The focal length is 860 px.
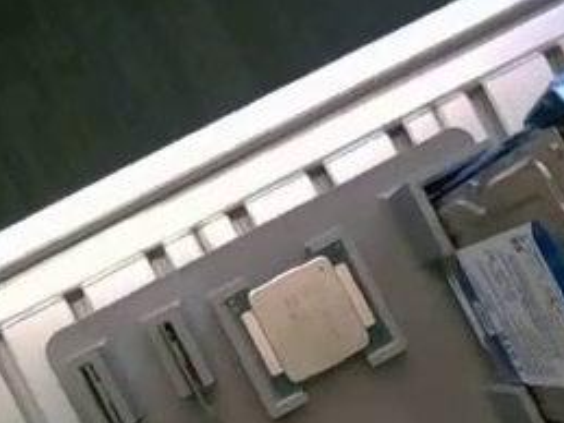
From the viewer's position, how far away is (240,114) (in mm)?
390

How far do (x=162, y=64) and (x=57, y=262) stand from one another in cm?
92.1

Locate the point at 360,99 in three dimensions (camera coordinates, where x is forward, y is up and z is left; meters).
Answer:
(0.401, 0.049, -0.035)

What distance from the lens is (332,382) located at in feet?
1.191

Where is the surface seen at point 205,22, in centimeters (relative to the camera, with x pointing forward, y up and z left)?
(127.9, 26.7, 11.1)

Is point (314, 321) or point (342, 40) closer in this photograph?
point (314, 321)

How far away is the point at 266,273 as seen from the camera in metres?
0.370

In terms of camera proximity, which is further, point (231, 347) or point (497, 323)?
point (231, 347)

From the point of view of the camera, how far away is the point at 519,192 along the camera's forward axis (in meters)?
0.268

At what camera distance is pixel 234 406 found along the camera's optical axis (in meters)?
0.358

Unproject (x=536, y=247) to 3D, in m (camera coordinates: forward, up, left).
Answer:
(0.273, -0.012, -0.079)

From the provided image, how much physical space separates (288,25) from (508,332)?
3.327 ft

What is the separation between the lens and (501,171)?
27.4 centimetres

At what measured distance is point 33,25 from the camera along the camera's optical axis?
4.120 feet

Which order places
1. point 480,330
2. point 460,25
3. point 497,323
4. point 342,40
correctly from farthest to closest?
point 342,40, point 460,25, point 480,330, point 497,323

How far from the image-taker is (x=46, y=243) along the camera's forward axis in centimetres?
37.3

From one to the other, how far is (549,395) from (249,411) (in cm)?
12.1

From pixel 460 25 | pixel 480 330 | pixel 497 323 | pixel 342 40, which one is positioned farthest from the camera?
pixel 342 40

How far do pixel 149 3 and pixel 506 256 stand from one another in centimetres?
106.2

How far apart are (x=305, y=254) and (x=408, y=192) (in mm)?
54

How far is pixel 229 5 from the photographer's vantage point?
1.287 meters

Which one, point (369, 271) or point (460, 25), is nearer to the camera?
point (369, 271)
